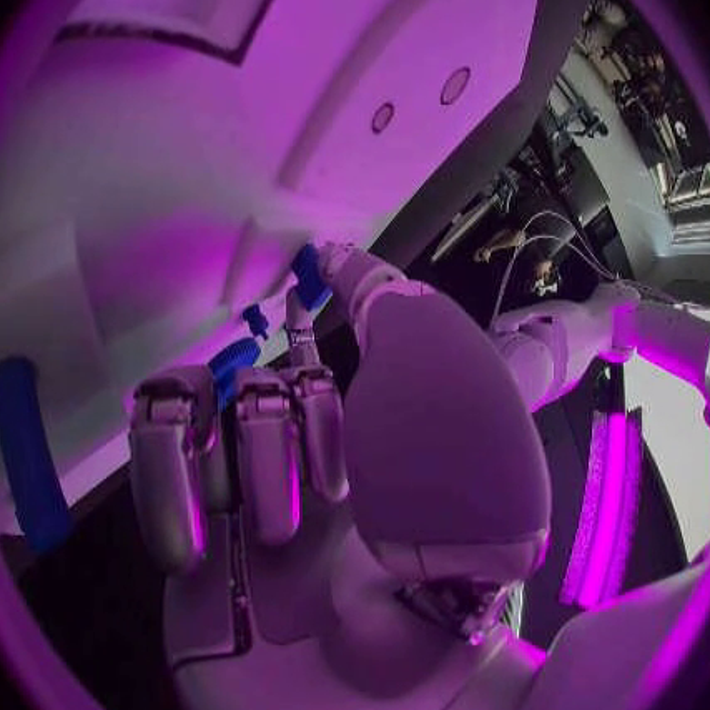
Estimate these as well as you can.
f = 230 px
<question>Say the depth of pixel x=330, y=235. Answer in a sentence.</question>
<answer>In this image, the depth of pixel x=330, y=235 is roughly 14 cm.</answer>
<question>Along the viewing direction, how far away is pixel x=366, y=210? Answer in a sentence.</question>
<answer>The distance from the camera to pixel x=366, y=210 is 14 cm.</answer>
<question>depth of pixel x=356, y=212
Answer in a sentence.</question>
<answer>Pixel x=356, y=212 sits 14 cm from the camera.</answer>
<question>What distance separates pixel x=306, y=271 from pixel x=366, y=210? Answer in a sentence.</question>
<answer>distance from pixel x=306, y=271 to pixel x=366, y=210 is roughly 6 cm</answer>
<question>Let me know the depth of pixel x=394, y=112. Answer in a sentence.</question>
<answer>From the viewpoint of this photo, pixel x=394, y=112 is 8 cm away.</answer>
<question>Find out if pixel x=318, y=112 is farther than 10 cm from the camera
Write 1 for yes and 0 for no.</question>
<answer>0</answer>
